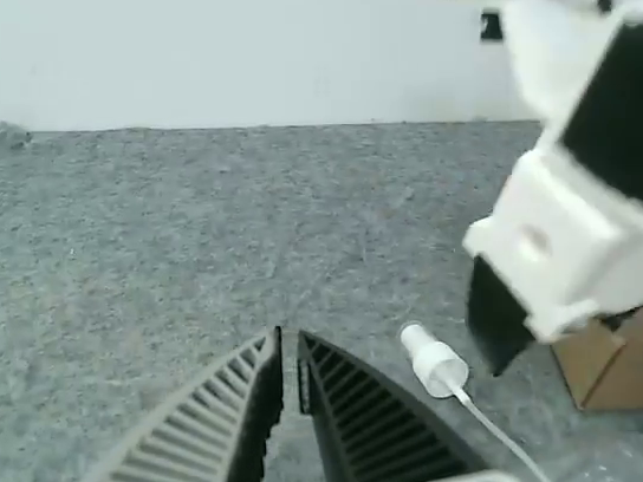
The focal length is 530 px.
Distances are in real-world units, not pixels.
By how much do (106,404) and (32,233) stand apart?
19.4 centimetres

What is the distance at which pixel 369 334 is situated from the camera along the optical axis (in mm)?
356

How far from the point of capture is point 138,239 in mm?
425

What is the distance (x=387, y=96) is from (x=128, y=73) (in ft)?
0.902

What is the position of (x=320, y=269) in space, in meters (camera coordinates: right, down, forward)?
(0.000, 0.022, 0.402)

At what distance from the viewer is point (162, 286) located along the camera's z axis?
38.7 centimetres

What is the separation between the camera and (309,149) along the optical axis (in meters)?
0.528

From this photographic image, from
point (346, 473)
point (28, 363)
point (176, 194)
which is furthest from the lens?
point (176, 194)

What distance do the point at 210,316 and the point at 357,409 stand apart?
27.7 cm

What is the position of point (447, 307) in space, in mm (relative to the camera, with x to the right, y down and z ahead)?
(89, 47, 372)

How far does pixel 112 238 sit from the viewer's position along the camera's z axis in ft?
1.401

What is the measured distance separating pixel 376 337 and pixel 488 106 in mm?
364

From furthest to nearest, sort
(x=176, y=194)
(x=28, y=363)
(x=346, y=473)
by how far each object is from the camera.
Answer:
(x=176, y=194) > (x=28, y=363) > (x=346, y=473)

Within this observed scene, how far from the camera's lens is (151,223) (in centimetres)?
44.0

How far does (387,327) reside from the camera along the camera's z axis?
36.1 centimetres

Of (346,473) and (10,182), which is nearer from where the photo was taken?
(346,473)

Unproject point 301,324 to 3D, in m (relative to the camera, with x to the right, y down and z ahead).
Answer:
(-0.013, 0.057, 0.363)

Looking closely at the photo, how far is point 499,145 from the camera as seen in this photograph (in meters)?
0.540

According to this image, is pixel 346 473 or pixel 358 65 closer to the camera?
pixel 346 473

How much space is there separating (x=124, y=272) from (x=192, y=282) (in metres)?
0.051

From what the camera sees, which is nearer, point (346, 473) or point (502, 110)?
point (346, 473)

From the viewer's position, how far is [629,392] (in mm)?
281

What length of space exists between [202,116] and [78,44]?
136 millimetres
